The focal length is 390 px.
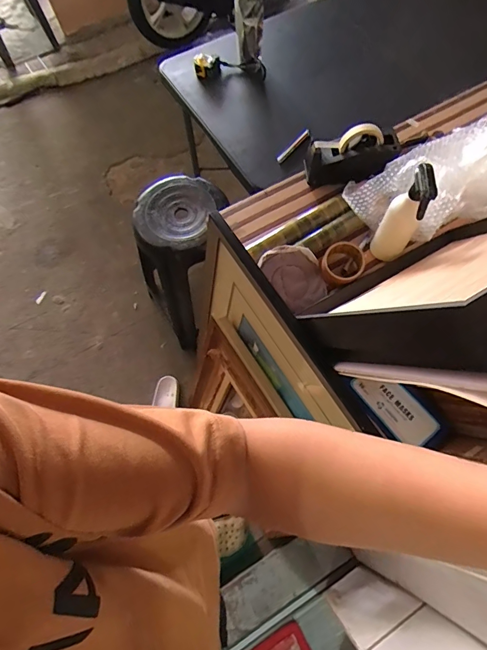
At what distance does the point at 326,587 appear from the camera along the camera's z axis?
1.235 metres

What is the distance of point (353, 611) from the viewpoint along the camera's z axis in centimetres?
96.4

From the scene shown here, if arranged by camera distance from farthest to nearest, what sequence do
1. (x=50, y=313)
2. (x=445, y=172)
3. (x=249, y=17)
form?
(x=50, y=313) → (x=249, y=17) → (x=445, y=172)

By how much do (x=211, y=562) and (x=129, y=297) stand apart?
4.072 feet

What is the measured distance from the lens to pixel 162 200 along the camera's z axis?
1153 mm

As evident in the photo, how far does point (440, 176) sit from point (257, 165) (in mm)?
441

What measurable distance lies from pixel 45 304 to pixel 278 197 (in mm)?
1214

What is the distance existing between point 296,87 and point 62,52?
1.717 metres

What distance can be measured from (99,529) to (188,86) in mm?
1265

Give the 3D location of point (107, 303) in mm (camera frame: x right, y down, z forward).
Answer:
(-577, -91, 1650)

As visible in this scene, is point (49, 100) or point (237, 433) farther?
point (49, 100)

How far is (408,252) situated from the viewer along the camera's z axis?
0.843 meters

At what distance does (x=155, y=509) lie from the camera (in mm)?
237

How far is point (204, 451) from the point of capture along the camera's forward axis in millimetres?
251

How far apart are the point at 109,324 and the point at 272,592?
3.748 ft

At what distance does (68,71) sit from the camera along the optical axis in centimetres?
223.1

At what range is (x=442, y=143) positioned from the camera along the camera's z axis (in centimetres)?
79.5

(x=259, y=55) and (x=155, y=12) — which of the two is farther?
(x=155, y=12)

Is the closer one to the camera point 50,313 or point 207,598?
point 207,598

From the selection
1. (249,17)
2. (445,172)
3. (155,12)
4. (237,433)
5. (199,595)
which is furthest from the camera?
(155,12)

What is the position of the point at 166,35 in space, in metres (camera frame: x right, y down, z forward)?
(-0.450, -1.696, 2.287)

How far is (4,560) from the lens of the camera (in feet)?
0.611

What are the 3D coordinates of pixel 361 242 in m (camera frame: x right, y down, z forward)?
(0.272, -0.189, 0.897)
